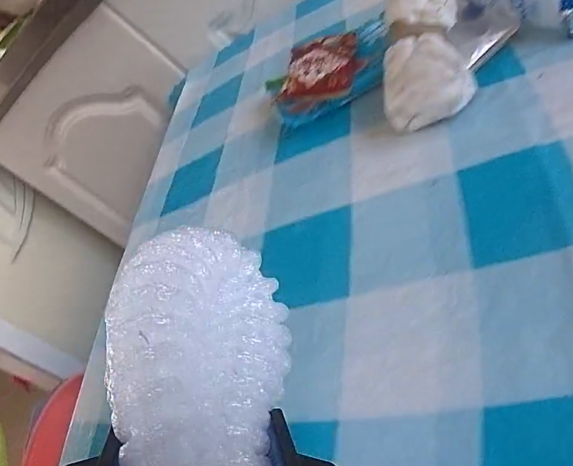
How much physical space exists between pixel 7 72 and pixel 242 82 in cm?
36.4

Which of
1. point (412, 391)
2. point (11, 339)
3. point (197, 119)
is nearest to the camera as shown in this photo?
point (412, 391)

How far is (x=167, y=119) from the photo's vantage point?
0.616m

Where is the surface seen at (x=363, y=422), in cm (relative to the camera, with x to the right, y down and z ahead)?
(3.1, 7.0, 16.1)

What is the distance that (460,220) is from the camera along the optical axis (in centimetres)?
19.1

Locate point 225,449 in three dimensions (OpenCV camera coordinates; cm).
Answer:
(-1.4, 5.1, 9.9)

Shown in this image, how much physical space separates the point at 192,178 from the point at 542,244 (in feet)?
0.879

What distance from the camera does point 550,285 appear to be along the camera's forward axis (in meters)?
0.149

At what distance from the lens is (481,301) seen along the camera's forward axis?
0.535 feet

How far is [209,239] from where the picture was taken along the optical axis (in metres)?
0.133

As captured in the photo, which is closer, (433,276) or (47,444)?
(433,276)

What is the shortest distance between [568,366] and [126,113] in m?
0.616

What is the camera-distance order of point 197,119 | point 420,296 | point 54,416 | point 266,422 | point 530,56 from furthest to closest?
point 54,416, point 197,119, point 530,56, point 420,296, point 266,422

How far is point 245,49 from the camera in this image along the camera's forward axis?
465 mm

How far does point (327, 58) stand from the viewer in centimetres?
28.3

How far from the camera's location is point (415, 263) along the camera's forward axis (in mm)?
192

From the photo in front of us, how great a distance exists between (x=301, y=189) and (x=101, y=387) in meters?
0.182

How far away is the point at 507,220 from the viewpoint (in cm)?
17.6

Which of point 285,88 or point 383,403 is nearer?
point 383,403

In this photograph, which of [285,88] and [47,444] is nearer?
[285,88]

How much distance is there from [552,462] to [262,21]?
0.499m

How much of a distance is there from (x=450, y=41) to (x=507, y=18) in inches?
2.00

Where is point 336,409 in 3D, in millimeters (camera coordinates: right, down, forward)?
(22, 69, 171)
